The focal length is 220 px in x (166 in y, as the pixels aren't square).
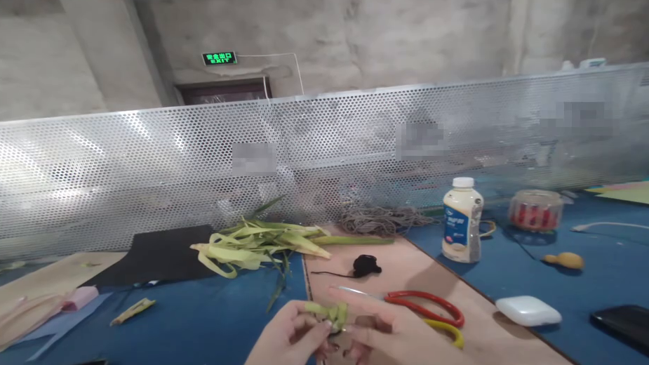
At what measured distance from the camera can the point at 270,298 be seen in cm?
37.3

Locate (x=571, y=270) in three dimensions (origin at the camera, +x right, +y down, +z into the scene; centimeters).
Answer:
(42.6, 20.4, 41.5)

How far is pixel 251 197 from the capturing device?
2.080 ft

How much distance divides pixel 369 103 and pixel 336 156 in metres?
0.208

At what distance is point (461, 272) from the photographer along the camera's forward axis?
1.401ft

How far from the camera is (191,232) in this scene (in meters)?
0.625

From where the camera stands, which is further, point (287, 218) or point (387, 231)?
point (287, 218)

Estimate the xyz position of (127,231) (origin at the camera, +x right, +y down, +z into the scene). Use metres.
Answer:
(-0.587, 0.194, 0.602)

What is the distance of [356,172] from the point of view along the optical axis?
669 millimetres

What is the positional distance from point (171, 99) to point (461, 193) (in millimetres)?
2719

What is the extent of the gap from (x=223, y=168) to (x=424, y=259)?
575 millimetres

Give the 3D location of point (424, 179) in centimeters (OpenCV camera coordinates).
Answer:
(31.4, -1.0, 73.3)

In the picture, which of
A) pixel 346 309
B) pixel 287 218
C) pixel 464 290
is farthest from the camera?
pixel 287 218

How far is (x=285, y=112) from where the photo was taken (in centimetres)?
58.4

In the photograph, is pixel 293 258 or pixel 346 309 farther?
pixel 293 258

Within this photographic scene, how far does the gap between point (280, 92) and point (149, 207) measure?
2.182 m

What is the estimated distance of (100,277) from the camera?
1.520ft

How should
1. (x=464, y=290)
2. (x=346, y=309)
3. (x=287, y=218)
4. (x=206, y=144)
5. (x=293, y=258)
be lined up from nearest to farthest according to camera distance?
(x=346, y=309) → (x=464, y=290) → (x=293, y=258) → (x=206, y=144) → (x=287, y=218)

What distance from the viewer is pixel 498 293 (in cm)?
36.0

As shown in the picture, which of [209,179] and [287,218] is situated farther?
[287,218]

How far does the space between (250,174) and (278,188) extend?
0.312 feet

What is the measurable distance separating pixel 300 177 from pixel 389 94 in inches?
15.04

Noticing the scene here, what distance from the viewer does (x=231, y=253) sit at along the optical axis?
470mm
